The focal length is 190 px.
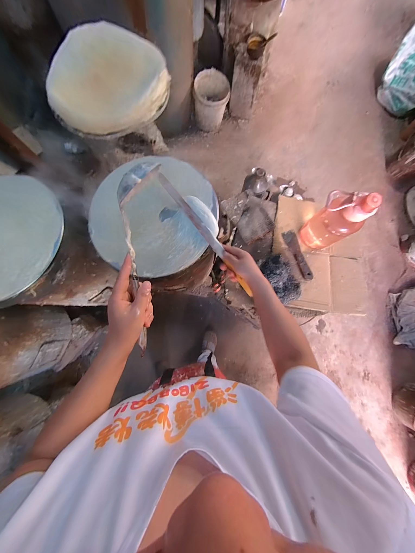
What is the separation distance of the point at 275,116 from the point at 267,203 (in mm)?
1633

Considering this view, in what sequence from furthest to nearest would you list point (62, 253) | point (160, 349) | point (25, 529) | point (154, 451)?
1. point (160, 349)
2. point (62, 253)
3. point (154, 451)
4. point (25, 529)

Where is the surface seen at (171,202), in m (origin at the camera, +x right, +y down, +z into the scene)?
(-0.104, -0.214, 0.550)

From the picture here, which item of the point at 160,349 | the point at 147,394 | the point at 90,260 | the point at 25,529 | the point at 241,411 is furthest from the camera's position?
the point at 160,349

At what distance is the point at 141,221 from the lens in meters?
0.546

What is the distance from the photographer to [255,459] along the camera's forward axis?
20.1cm

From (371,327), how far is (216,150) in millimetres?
1814

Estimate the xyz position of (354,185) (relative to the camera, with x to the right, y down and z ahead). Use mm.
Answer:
(1203, -745, 1560)

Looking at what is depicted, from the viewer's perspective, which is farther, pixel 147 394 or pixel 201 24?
pixel 201 24

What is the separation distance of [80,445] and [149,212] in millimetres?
500

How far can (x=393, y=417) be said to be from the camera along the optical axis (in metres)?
1.241

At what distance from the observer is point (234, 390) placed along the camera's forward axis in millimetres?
310

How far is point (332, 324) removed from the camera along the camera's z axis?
4.395 feet

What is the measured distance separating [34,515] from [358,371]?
169.3cm

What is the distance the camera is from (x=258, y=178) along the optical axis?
3.817 ft

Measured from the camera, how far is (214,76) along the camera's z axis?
145.7 cm

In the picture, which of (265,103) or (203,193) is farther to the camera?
(265,103)

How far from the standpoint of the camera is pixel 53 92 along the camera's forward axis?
578mm

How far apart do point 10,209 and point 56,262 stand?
18.6cm

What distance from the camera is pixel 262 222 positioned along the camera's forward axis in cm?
66.2

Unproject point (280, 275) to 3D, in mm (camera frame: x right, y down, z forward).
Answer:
(226, -2, 592)

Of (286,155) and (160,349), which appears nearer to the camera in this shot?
(160,349)

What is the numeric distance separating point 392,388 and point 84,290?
1898mm
